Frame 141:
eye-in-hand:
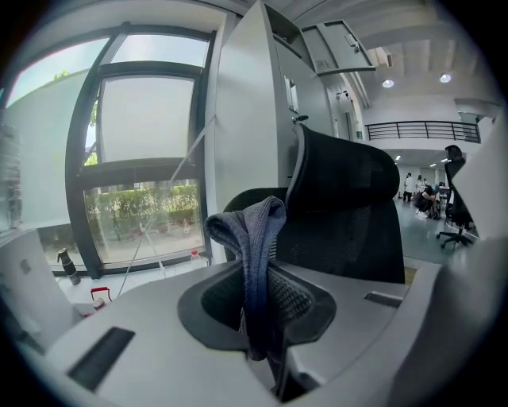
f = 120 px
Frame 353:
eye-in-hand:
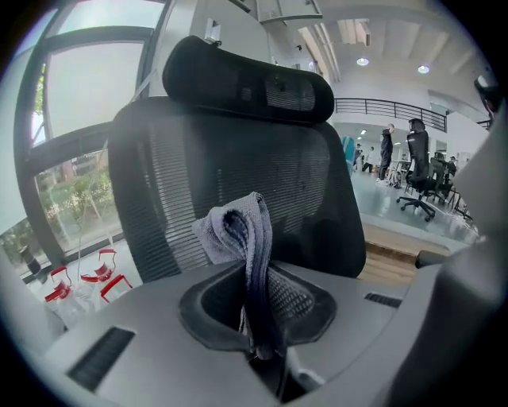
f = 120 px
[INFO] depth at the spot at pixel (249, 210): 10.1cm
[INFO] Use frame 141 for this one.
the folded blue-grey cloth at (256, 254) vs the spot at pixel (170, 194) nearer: the folded blue-grey cloth at (256, 254)
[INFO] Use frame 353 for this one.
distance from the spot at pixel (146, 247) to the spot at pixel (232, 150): 20.3cm
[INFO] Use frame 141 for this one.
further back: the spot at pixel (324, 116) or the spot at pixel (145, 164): the spot at pixel (145, 164)
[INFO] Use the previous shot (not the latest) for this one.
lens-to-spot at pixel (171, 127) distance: 72.4cm
